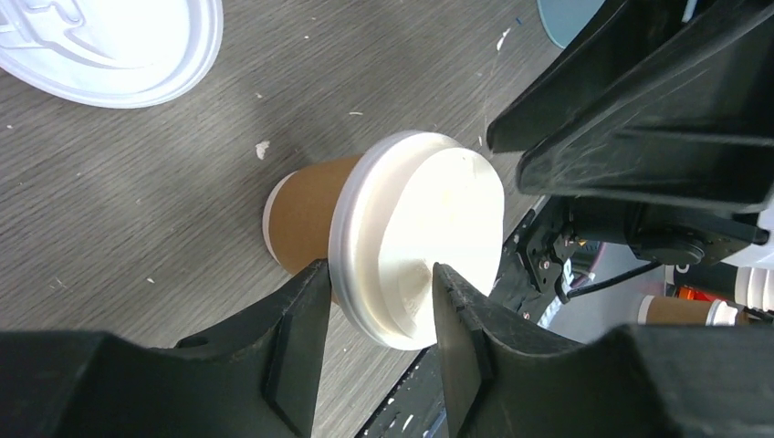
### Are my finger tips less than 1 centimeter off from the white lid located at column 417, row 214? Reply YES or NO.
NO

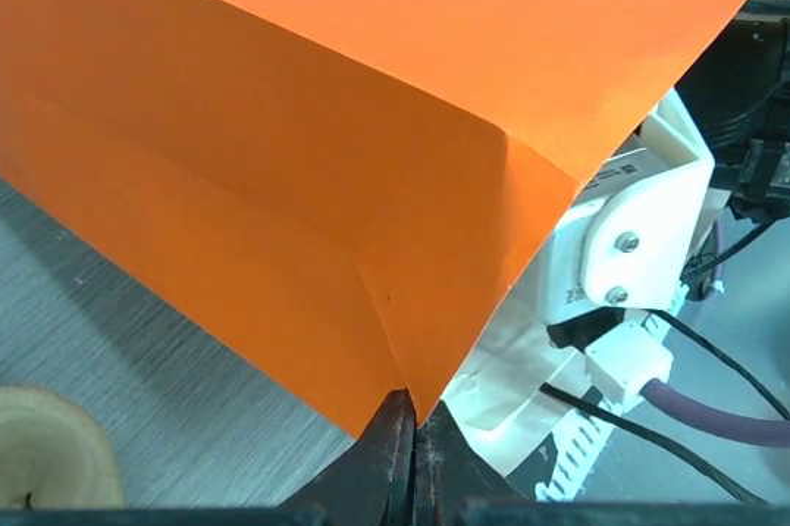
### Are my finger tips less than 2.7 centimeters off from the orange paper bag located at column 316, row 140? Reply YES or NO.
NO

